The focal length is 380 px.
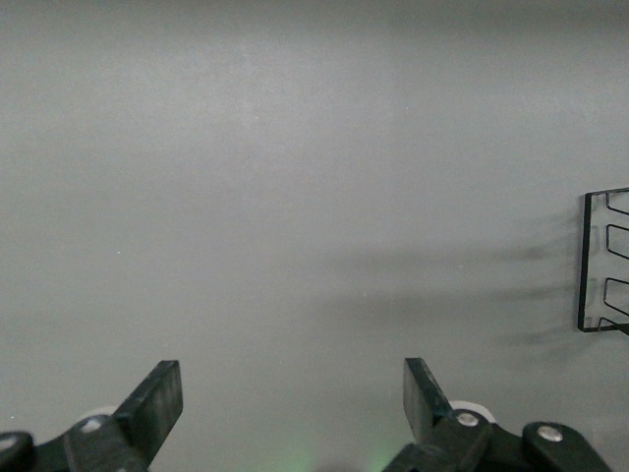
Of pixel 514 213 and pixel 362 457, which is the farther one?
pixel 362 457

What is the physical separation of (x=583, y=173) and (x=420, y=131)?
0.257 m

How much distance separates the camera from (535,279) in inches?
23.82

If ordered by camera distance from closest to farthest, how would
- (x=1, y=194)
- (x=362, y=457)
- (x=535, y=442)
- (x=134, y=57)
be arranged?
(x=535, y=442) < (x=134, y=57) < (x=1, y=194) < (x=362, y=457)

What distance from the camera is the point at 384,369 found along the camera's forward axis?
64.1cm

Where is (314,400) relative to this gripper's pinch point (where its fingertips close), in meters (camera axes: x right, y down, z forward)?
(0.004, 0.214, 0.490)

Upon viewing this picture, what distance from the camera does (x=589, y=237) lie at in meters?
0.588

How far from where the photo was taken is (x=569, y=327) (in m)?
0.621

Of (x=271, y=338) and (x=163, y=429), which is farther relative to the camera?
(x=271, y=338)

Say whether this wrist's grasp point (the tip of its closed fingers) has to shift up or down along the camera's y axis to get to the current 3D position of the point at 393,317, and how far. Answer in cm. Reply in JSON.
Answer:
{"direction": "down", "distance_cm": 6.3}

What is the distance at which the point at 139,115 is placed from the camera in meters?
0.562

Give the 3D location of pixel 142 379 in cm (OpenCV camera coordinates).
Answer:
(-30.3, 23.9, 65.2)

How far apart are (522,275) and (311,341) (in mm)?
357

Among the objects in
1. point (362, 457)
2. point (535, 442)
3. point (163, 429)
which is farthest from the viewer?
point (362, 457)

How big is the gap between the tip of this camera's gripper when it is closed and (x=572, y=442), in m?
0.103

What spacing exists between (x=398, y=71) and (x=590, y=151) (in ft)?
1.022

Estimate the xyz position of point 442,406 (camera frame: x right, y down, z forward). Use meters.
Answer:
(0.038, 0.051, 0.115)

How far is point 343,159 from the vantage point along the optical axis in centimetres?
57.1

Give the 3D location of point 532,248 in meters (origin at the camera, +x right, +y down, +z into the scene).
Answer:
(0.337, 0.013, 0.595)

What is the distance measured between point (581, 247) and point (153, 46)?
0.712m

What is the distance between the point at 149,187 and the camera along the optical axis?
1.914 feet

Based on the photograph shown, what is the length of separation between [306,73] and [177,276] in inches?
14.62

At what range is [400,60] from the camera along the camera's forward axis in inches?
21.30

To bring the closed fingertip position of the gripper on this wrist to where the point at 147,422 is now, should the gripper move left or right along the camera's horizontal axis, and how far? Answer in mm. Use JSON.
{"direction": "left", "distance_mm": 44}

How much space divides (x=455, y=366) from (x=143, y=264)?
540 mm

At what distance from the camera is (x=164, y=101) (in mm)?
557

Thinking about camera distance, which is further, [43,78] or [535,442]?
[43,78]
